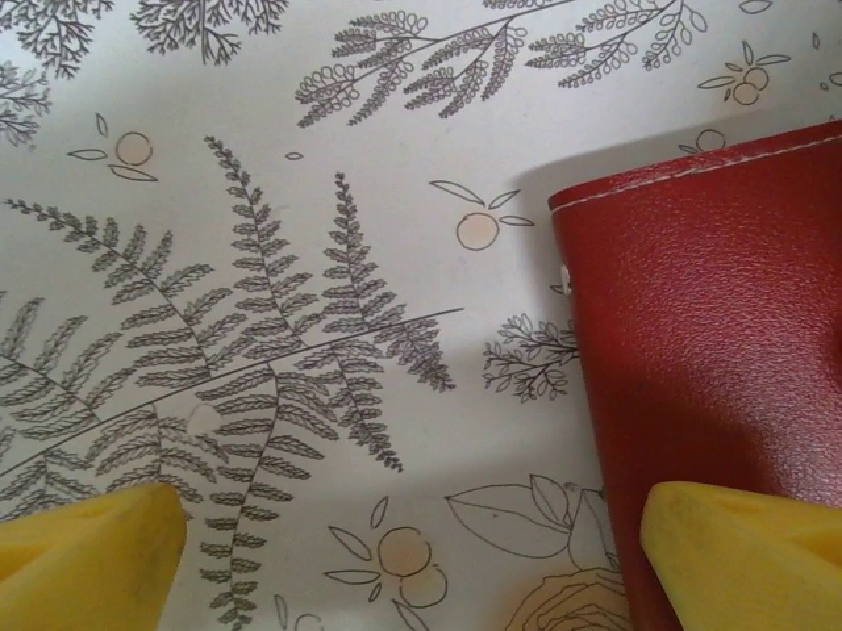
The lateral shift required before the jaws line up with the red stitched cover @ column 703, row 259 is 4.9 cm to the right.
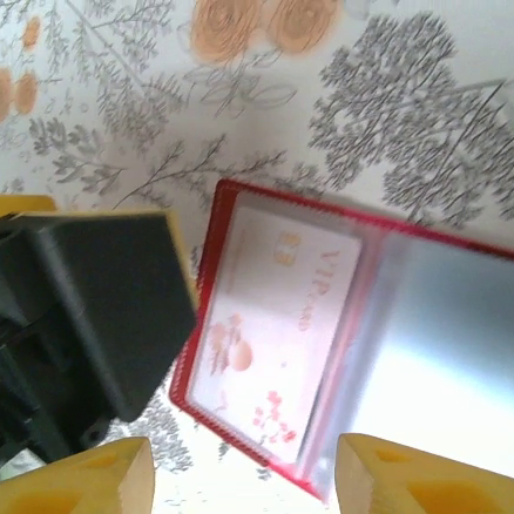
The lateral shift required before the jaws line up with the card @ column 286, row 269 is 1.8 cm to the right.
